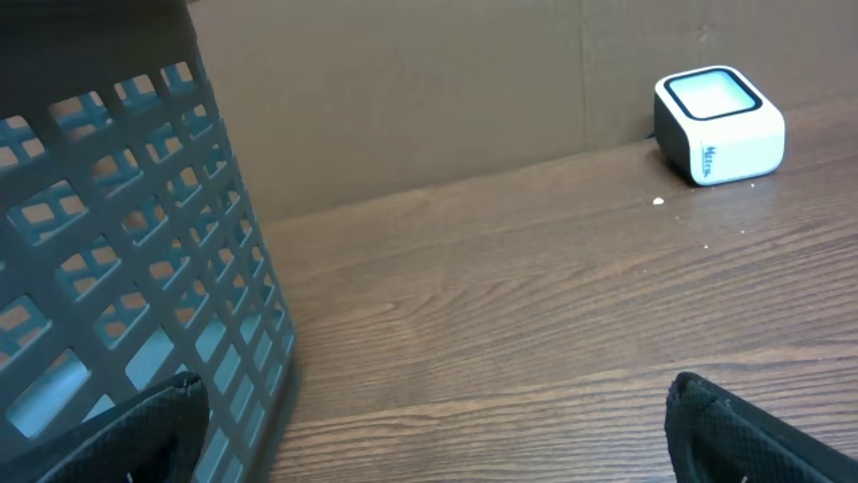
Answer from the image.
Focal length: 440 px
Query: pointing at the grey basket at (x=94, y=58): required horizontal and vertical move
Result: To face the grey basket head-on, the hand should translate 13.0 centimetres left and 6.3 centimetres up.
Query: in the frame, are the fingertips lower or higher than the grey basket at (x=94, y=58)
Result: In the frame, the fingertips appear lower than the grey basket at (x=94, y=58).
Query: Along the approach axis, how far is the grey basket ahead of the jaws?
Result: Along the gripper's pointing direction, the grey basket lies ahead of the fingertips by 11.1 centimetres.
